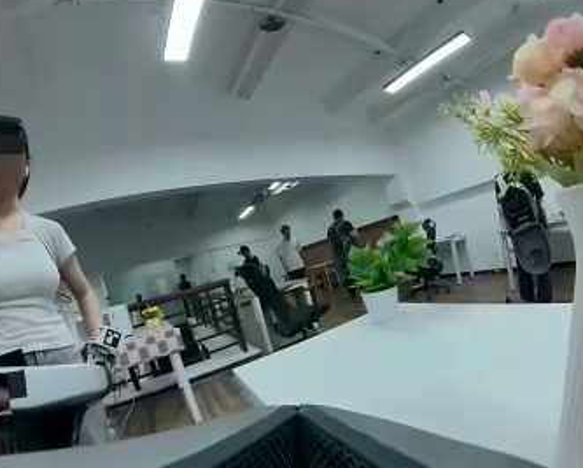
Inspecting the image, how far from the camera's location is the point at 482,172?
3.54m

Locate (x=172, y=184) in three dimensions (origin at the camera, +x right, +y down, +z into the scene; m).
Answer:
(-1.527, -0.659, 3.287)

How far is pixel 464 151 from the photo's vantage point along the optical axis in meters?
3.74

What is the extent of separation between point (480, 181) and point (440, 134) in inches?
42.16

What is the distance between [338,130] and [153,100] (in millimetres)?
2938

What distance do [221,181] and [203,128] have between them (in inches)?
30.42

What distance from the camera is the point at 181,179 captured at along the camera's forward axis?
3342 mm

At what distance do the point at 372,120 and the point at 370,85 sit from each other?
3.498ft

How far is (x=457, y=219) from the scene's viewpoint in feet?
13.18

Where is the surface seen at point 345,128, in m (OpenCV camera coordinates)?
(0.947, -1.886, 4.594)

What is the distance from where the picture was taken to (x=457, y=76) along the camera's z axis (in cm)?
339.9

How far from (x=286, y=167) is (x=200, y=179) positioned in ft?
4.25

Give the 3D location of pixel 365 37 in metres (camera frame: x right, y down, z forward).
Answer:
(0.824, -2.320, 2.748)

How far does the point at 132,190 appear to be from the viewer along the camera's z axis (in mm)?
3057

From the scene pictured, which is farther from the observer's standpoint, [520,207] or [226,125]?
[226,125]

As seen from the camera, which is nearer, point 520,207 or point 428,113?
point 520,207

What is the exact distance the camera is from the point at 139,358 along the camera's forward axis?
157.2 cm

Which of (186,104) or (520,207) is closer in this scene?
(520,207)

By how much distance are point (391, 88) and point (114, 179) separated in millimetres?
3681

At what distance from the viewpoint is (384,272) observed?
26.82 inches

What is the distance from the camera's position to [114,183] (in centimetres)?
297.9
